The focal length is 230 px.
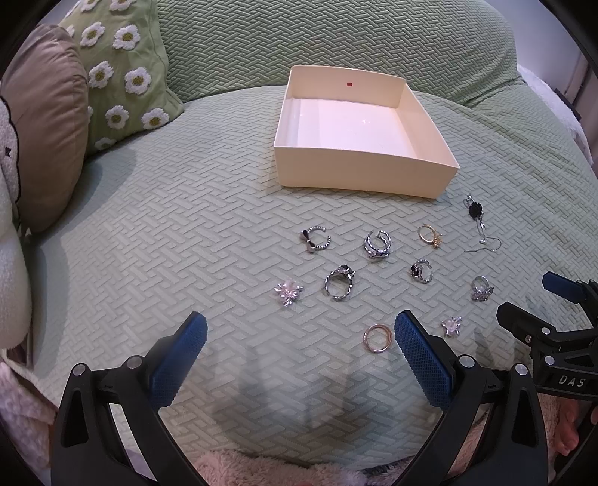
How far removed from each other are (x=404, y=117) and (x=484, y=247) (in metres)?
0.210

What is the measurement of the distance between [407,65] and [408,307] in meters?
0.431

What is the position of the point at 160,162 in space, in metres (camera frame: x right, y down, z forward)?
(-0.178, -0.110, 0.243)

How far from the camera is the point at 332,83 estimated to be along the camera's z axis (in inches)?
10.65

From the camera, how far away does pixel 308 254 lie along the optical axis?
186mm

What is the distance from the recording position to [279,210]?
20.4cm

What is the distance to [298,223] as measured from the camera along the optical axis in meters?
0.198

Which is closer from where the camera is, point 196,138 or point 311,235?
point 311,235

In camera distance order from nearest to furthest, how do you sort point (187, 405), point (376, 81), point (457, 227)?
point (187, 405) → point (457, 227) → point (376, 81)

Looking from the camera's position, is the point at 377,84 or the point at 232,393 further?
the point at 377,84

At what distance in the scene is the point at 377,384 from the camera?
14.0 centimetres

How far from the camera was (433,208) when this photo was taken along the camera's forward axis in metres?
0.206

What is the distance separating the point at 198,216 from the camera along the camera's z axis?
203mm

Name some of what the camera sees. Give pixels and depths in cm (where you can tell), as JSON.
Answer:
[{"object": "green backrest", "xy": [336, 37]}, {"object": "daisy-patterned green pillow", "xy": [119, 75]}, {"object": "brown pillow", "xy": [45, 123]}, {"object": "green quilted cushion", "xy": [149, 231], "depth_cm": 19.7}, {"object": "silver ring", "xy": [339, 284]}, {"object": "wire hook", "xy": [477, 216]}]

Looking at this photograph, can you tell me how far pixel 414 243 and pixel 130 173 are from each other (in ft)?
1.146

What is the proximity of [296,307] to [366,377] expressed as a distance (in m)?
0.075

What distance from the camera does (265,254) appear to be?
0.186 metres

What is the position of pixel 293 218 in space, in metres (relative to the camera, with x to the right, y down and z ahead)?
(-0.004, -0.025, 0.200)
